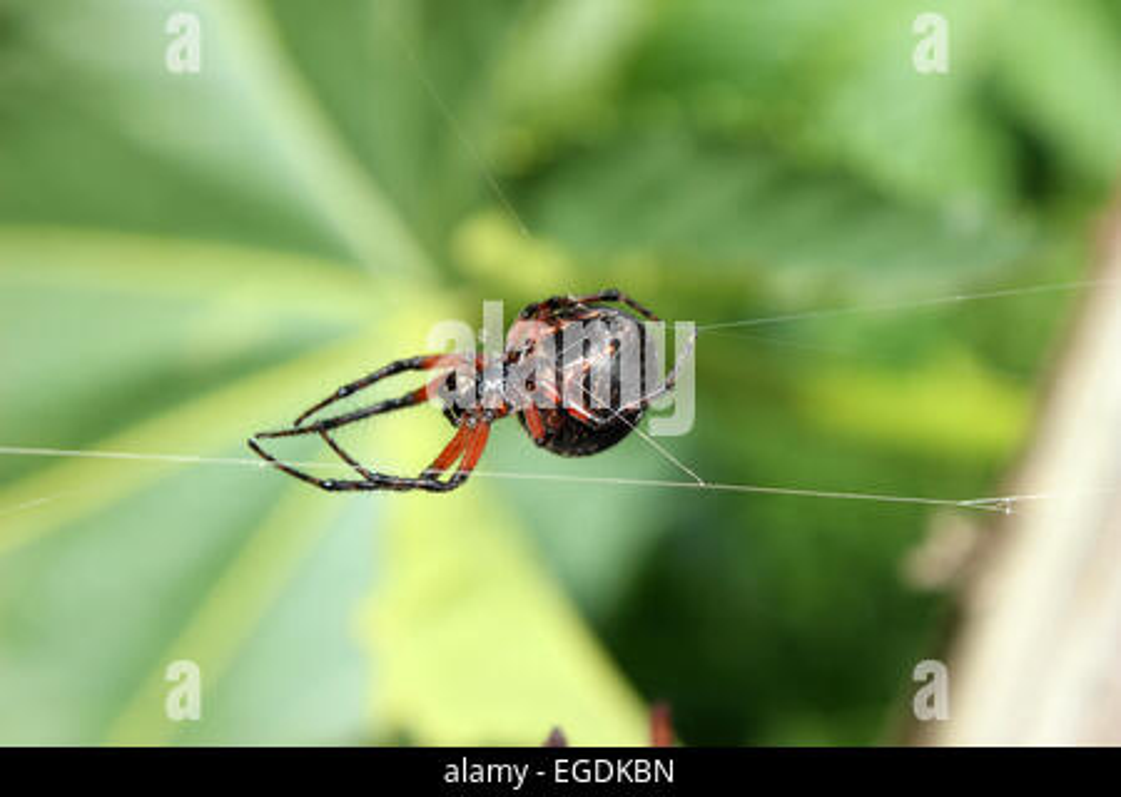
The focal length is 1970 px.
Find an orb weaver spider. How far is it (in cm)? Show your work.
Position in the image: (496, 399)
Opposite edges: (272, 464), (691, 339)
Size in the image = √((691 − 272)² + (464 − 339)²) = 437 px
Actual size ≈ 2.7 cm
Distance = focal length × actual size / size in the image = 1970 × 2.7 / 437 = 12.2 cm
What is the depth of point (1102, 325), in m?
0.140
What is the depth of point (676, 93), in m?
0.174
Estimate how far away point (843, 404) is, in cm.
16.3
